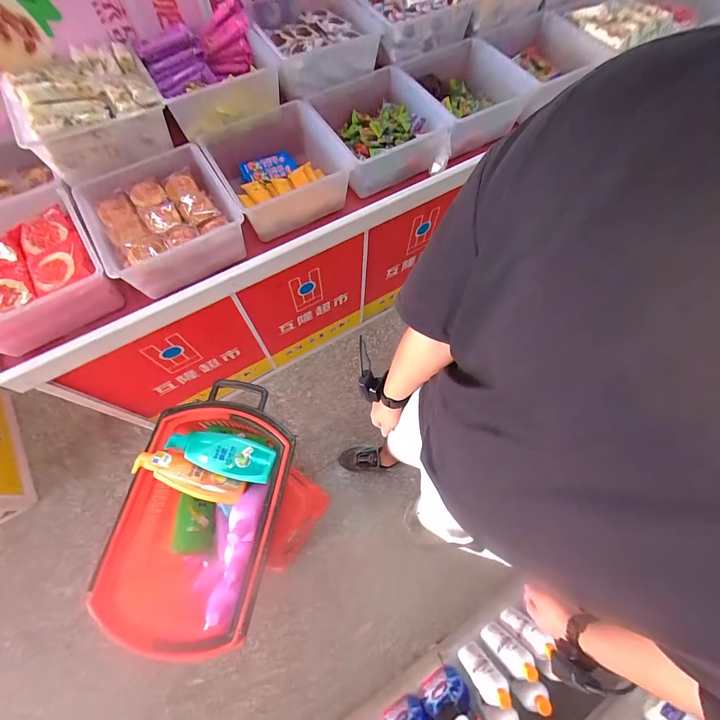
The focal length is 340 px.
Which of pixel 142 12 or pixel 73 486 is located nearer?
pixel 142 12

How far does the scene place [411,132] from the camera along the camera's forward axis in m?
1.02

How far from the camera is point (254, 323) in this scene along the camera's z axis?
1141mm

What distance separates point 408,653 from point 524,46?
2123 mm

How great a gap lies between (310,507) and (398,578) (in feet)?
1.54

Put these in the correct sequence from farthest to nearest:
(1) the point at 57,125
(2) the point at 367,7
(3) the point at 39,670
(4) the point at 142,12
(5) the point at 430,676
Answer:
(3) the point at 39,670
(5) the point at 430,676
(2) the point at 367,7
(4) the point at 142,12
(1) the point at 57,125

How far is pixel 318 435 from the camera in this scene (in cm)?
145.0

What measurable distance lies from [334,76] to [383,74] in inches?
6.60

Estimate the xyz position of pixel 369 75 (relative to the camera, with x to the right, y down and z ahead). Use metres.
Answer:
(0.029, -0.840, 1.017)

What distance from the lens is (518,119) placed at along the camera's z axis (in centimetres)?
110.4

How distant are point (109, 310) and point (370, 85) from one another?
958 millimetres

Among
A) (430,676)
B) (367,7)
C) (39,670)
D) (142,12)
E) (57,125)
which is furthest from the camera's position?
(39,670)

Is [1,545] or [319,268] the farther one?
[1,545]

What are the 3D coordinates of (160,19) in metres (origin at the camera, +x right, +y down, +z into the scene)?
(-0.454, -0.774, 0.784)

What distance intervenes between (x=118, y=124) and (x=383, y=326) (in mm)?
1171

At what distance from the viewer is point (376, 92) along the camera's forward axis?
1.05 metres

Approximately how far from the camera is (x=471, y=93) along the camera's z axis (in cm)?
116.4

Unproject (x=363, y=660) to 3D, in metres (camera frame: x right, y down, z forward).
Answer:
(0.013, 1.022, 1.171)

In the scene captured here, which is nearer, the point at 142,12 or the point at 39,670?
the point at 142,12

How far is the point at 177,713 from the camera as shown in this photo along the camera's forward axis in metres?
1.11

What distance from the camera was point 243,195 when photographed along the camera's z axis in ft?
3.03

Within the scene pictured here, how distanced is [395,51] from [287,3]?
0.31m

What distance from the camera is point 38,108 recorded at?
2.312 feet
